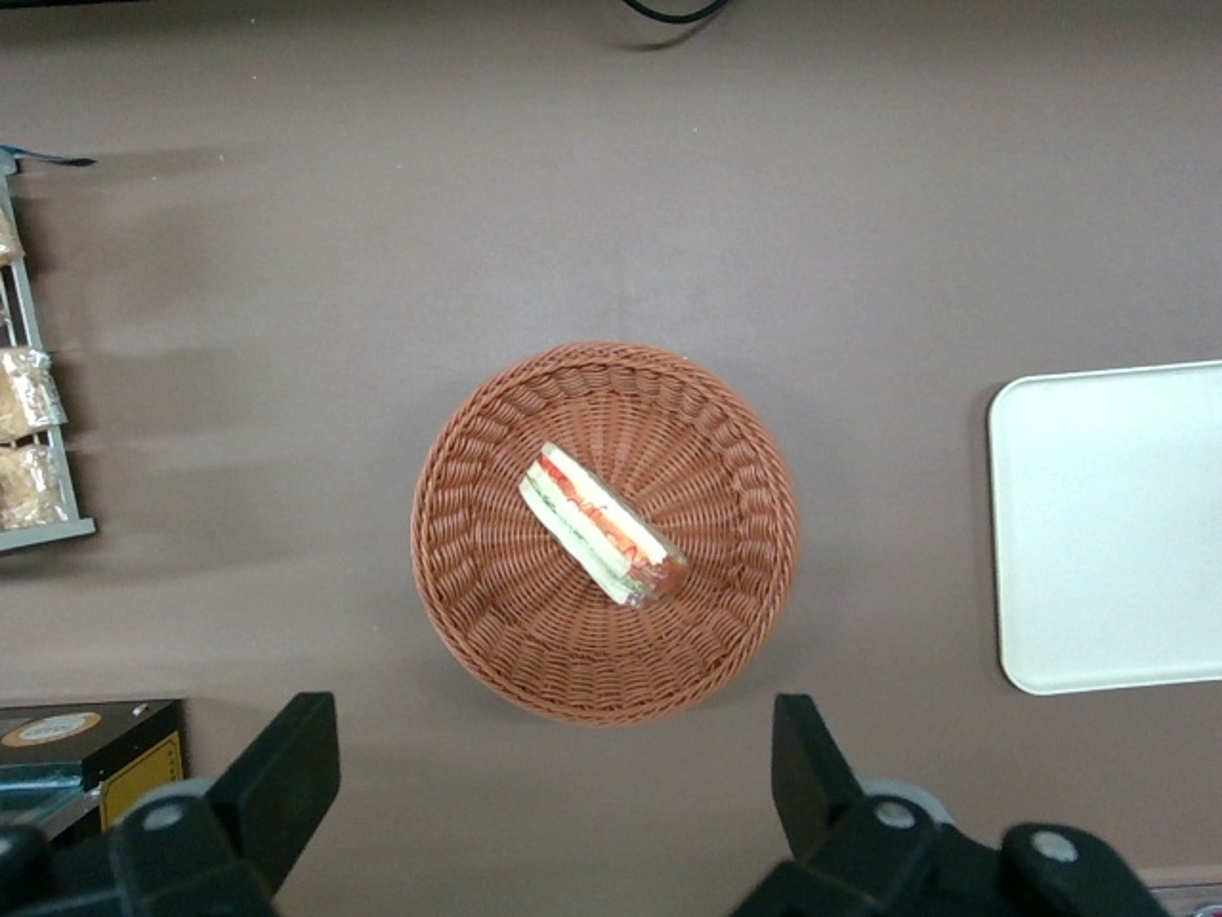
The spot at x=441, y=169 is 0.0 centimeters above the work surface.
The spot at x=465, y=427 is 5.1 centimeters above the work surface.
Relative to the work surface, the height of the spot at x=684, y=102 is 0.0 centimeters.
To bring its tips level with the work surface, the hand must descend 45.2 centimeters.
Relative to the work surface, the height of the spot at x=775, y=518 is 5.1 centimeters.
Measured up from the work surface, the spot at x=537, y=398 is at 2.8 centimeters.
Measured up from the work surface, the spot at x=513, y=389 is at 4.7 centimeters.
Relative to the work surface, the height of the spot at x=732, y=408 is 5.9 centimeters.
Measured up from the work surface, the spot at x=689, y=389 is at 4.7 centimeters.
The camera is 61.2 centimeters above the work surface.
